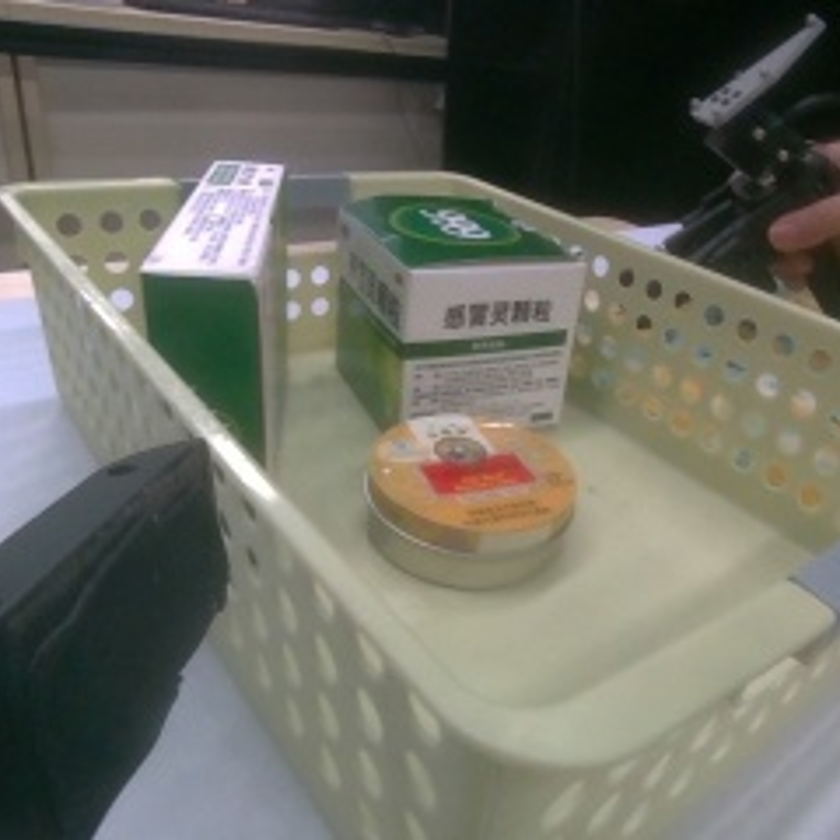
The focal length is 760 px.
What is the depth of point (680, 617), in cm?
24.1
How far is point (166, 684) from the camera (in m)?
0.08
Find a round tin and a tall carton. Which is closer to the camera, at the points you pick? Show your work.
Round tin: pixel (467, 502), depth ≈ 23.9 cm
Tall carton: pixel (225, 295), depth ≈ 19.3 cm
Depths: 19.3 < 23.9
Closer: tall carton
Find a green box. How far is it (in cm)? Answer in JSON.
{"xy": [453, 306], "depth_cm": 28.2}
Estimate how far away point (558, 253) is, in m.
0.30
